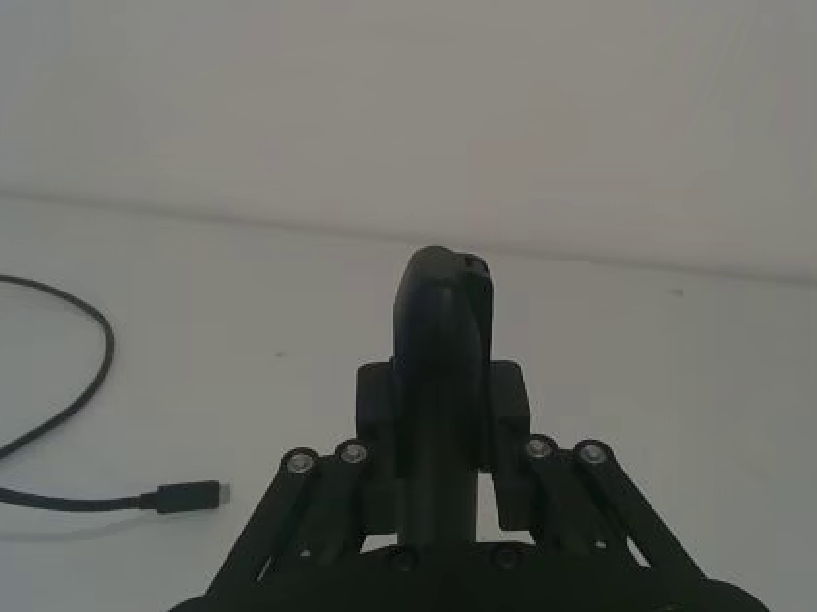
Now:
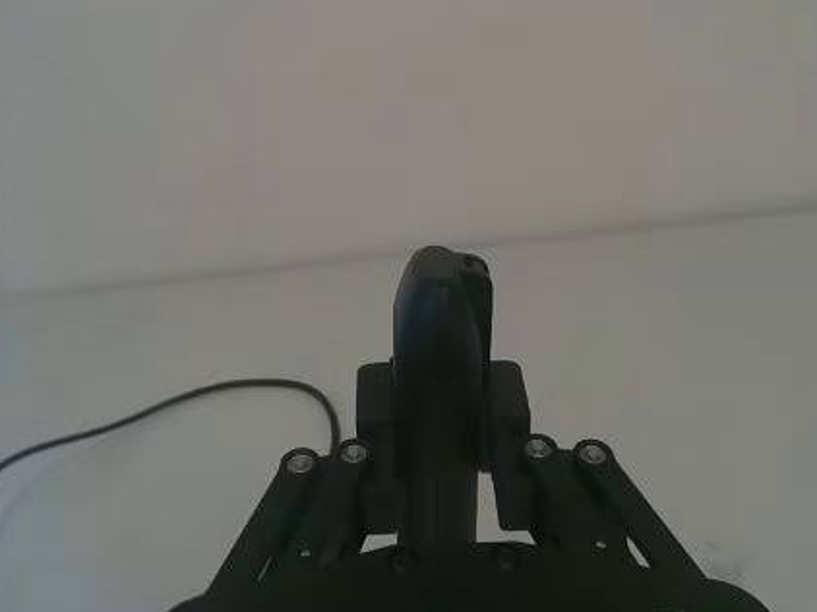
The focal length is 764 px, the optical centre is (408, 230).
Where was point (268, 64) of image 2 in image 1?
out of view
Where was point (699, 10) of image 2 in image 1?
[561, 65]
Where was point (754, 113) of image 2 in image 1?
[584, 168]
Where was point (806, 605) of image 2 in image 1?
hidden
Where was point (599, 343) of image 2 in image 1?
hidden
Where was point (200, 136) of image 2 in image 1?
[56, 49]
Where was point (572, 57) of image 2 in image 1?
[442, 74]
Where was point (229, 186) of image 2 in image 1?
[73, 109]
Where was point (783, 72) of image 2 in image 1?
[616, 139]
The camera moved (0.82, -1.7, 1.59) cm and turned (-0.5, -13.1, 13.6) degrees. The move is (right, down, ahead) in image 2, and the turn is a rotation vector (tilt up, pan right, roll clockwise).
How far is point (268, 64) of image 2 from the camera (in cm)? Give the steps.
Match in image 1: out of view, so can't triangulate
Depth ≈ 54.5 cm
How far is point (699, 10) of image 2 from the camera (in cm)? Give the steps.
Match in image 1: (561, 65)
Lens distortion: small
Without the rotation = (561, 65) rotated by (0.5, 13.1, -13.6) degrees = (705, -9)
Shift in y = -9 - 10 = -19 px
Pixels from centre = -9 - 230 = -239 px
Depth = (focal length · move down - pixels from centre · move ahead) / shift = (764 · (-1.7) - (-239) · 1.59) / (-19) = (-1298.8 - (-380.01)) / (-19) = -918.79 / (-19) = 48.4 cm
